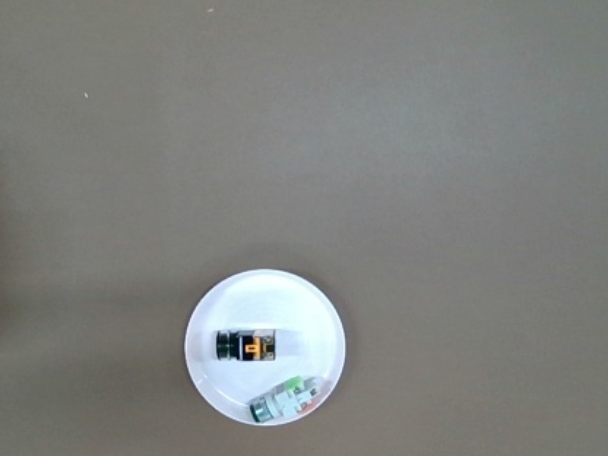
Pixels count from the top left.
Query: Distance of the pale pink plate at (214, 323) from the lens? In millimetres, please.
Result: 653 mm
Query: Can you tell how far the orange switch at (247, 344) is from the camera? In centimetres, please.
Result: 63.5 cm
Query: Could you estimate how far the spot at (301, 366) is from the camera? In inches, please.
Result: 26.0 in
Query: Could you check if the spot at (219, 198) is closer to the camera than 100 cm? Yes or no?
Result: Yes
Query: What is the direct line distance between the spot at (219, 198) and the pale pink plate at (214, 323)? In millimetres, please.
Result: 146 mm
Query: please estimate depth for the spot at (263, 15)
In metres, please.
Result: 0.638 m
